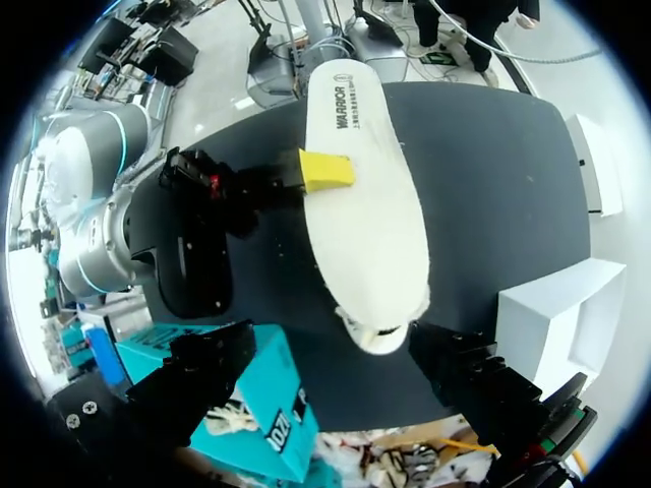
Q: What depth does the camera see the spot at pixel (421, 403) at? Round it.
A: About 33 centimeters.
Q: which of the sneaker at (366, 208) and the spot at pixel (203, 104) does the camera see from farther away
A: The spot at pixel (203, 104), by depth.
Q: Which lies at a shorter distance from the camera: the spot at pixel (459, 106) or the spot at pixel (379, 428)?
A: Closer: the spot at pixel (459, 106)
Q: Estimate depth: the spot at pixel (388, 188). Round it.
A: 15 centimeters, roughly.
Q: How distant is the sneaker at (366, 208) from the spot at pixel (203, 104)? Round it.
A: Best guess: 179 centimeters.
Q: So how far is the spot at pixel (197, 127) from the spot at pixel (453, 127)? Round it.
A: About 164 centimeters apart.
Q: Not the pixel distance, the real one: how far is the spot at pixel (379, 428) from the spot at pixel (421, 403)? Round it.
A: I get 11 centimeters.
Q: Which is more close to camera, the spot at pixel (453, 127) or the spot at pixel (197, 127)?
A: The spot at pixel (453, 127), it seems.
